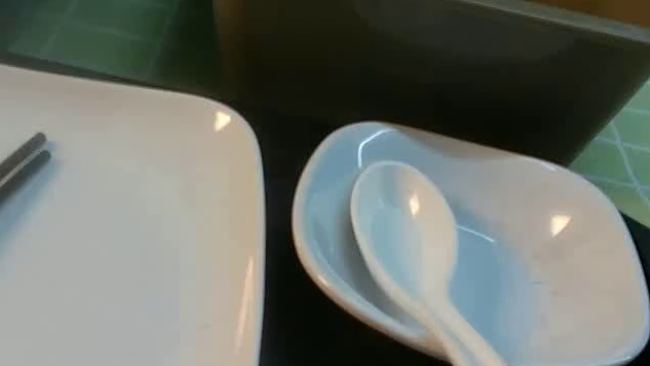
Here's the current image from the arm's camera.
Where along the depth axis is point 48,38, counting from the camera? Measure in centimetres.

About 44.6 centimetres.

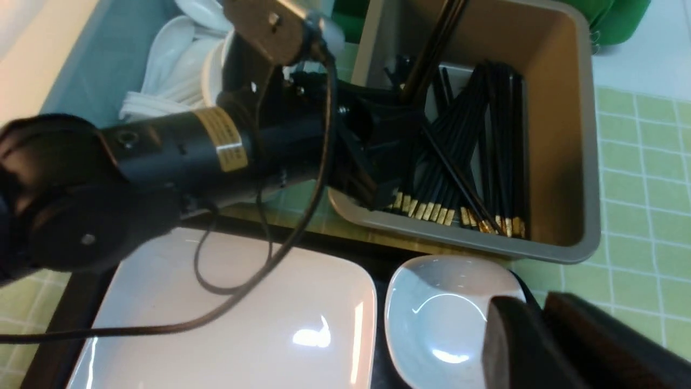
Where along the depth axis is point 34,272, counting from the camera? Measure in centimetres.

About 24.0 centimetres.

